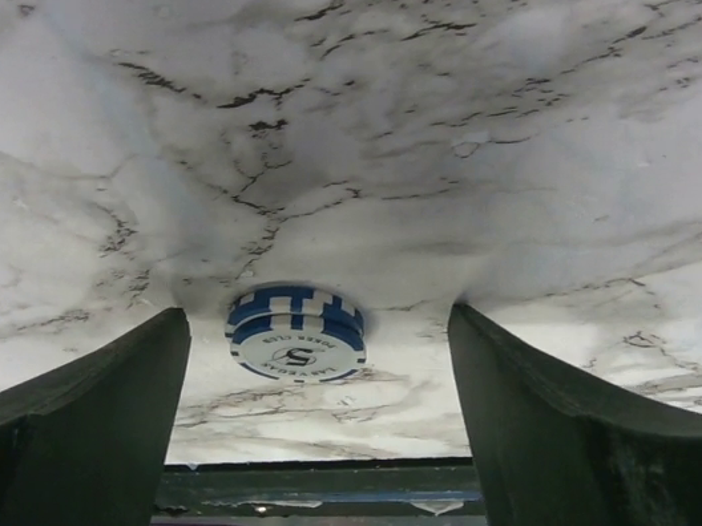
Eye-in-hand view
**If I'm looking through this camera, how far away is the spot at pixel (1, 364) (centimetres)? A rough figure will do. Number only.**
19

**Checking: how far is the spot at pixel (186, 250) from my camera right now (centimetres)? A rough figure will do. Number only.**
13

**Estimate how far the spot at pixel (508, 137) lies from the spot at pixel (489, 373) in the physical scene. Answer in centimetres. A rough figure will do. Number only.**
5

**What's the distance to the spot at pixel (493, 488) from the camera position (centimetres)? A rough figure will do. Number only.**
11

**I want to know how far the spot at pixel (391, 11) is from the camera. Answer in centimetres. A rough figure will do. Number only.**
8

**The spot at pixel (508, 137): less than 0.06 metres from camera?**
No

